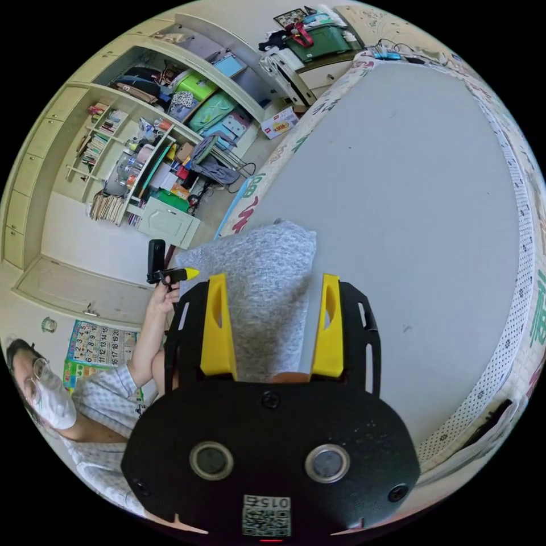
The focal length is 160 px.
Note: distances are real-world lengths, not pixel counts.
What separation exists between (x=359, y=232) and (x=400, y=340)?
20.0 cm

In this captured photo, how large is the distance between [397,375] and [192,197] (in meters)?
3.717

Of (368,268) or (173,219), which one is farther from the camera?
(173,219)

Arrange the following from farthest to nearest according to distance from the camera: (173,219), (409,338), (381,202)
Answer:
(173,219), (381,202), (409,338)

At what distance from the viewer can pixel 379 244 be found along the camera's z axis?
0.243 meters

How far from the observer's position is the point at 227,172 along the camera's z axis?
208.1cm

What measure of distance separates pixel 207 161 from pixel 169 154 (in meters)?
0.955

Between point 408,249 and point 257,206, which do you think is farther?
point 257,206

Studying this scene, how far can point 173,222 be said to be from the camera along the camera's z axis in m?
2.290

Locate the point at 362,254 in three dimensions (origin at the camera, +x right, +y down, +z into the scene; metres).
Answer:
(0.150, -0.043, 0.258)

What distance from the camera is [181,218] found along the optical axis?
2346mm

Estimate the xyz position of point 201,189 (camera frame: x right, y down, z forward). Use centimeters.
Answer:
(-158.6, -189.1, 288.4)

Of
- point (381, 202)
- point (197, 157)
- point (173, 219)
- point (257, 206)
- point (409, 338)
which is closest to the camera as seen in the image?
point (409, 338)

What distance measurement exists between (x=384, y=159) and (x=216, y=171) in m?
2.453

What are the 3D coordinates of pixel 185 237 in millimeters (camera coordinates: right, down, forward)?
(-1618, -741, 2567)

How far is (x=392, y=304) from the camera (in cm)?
21.0

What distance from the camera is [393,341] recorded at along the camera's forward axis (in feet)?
0.642

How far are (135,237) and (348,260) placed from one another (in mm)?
3803

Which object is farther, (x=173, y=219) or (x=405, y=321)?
(x=173, y=219)

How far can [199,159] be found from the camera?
1538 millimetres

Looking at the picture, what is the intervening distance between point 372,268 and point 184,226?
9.711 ft

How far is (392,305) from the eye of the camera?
0.689 ft

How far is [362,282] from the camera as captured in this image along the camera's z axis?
0.245 metres
